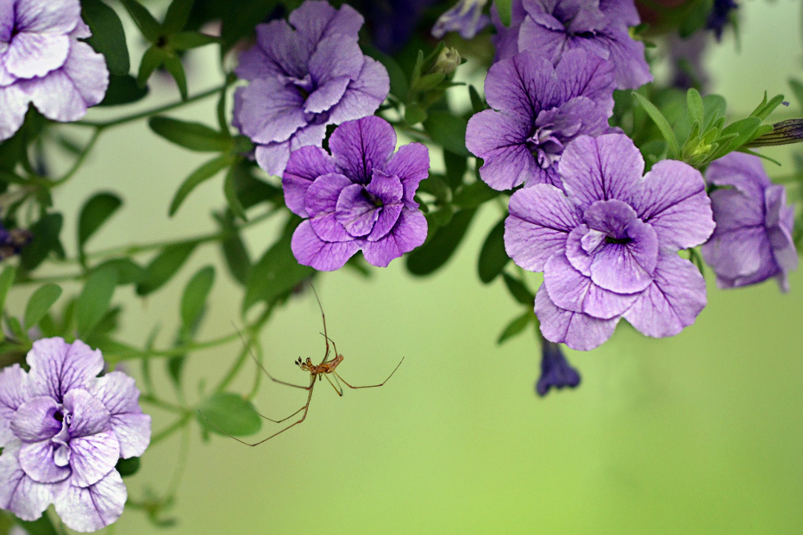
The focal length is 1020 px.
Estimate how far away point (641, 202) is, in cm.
14.7
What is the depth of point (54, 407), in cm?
15.9
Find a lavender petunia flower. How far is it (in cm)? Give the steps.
Pixel: (611, 244)
Edge pixels: (594, 347), (627, 138)
Size in pixels = sqrt((627 - 594)^2 + (347 - 138)^2) = 212 px
Actual size: about 3.0 cm
Depth = focal length * actual size / size in pixels = 1020 * 3.0 / 212 = 14.4 cm
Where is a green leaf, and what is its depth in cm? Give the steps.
Pixel: (191, 135)
Edge pixels: (147, 121), (231, 146)
Size in pixels = sqrt((231 - 147)^2 + (146 - 121)^2) = 88 px
Actual size: about 1.6 cm
Depth = focal length * actual size / size in pixels = 1020 * 1.6 / 88 = 18.5 cm
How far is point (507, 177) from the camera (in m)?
0.15
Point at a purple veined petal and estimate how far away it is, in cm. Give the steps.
Pixel: (668, 297)
Edge pixels: (647, 334), (691, 263)
Size in pixels = sqrt((691 - 647)^2 + (334 - 263)^2) = 84 px
Actual size: about 1.2 cm
Depth = focal length * actual size / size in pixels = 1020 * 1.2 / 84 = 14.6 cm
